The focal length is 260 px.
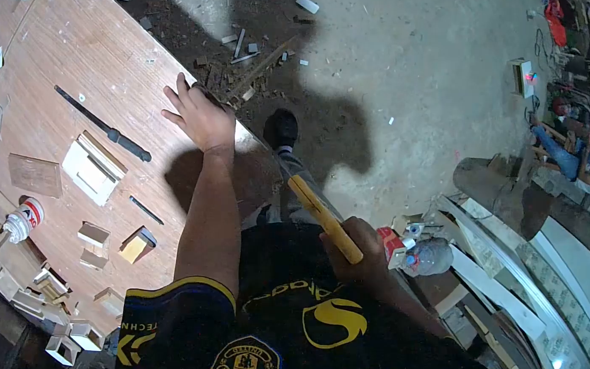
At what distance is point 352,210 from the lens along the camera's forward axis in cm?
157.9

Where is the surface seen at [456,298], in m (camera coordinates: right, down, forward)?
(1.407, 0.981, 1.780)

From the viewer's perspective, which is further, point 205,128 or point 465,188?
point 465,188

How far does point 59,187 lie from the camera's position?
45.8 cm

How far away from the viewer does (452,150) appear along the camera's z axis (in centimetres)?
162.1

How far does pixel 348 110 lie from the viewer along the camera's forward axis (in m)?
1.332

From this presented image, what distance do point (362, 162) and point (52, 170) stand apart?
4.742ft

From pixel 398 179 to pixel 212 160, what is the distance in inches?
56.34

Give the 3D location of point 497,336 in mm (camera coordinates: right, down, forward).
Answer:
(1593, 1178, 1287)

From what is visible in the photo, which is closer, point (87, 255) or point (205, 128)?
point (205, 128)

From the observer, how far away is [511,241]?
1.574m

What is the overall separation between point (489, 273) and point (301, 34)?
7.115ft

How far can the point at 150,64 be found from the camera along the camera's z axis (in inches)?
16.34

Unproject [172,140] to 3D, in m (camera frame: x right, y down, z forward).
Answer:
(-0.250, -0.090, 0.486)

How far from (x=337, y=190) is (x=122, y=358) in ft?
4.573

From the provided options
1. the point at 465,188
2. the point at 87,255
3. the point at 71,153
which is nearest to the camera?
the point at 71,153

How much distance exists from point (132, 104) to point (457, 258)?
2.279m

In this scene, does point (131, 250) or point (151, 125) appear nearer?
point (151, 125)

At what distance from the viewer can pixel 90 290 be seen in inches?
23.86

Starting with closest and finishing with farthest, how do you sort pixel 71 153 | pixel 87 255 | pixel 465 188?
pixel 71 153 → pixel 87 255 → pixel 465 188

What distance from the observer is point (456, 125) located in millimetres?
1538

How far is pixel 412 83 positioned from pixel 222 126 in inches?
52.29

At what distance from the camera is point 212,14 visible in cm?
98.5
